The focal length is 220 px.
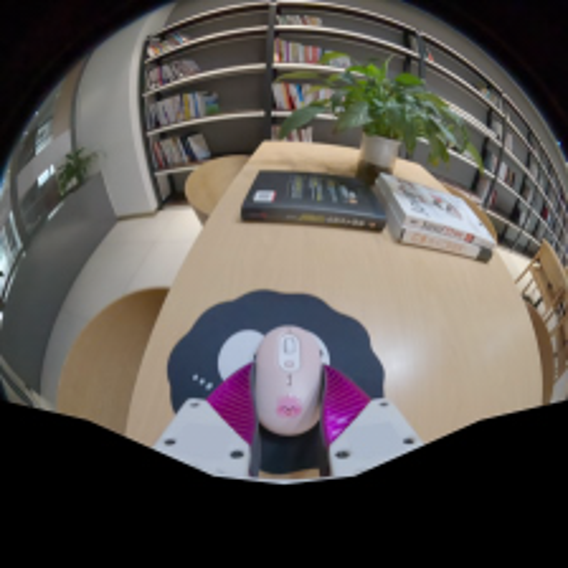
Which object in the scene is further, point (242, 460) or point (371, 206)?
point (371, 206)

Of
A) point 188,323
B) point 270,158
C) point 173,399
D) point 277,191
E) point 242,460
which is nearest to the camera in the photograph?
point 242,460

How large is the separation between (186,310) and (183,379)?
0.287 feet

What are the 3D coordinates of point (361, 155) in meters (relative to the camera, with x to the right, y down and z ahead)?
(0.196, -0.326, 0.475)

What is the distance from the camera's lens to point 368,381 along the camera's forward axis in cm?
19.4

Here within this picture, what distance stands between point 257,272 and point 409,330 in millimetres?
209

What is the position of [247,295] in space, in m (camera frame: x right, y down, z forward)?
(-0.045, 0.014, 0.263)

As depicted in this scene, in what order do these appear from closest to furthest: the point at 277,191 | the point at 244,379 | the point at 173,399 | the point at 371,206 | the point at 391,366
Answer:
the point at 244,379 < the point at 173,399 < the point at 391,366 < the point at 371,206 < the point at 277,191

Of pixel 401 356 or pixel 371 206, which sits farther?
pixel 371 206

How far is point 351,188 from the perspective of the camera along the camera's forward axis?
407 mm

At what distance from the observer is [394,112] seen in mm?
270

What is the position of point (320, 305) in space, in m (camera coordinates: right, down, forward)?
(0.042, 0.026, 0.255)

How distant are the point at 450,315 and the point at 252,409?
29.3 centimetres

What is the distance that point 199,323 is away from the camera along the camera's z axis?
23.5 cm

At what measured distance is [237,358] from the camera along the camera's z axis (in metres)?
0.210

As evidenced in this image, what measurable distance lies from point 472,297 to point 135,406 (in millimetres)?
496

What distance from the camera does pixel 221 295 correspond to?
266 mm

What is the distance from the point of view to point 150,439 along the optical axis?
143 mm

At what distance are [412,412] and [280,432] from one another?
13.9 centimetres

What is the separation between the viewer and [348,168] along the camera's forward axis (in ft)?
1.889

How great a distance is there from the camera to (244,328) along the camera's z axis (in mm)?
234

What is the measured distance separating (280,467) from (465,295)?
0.355m
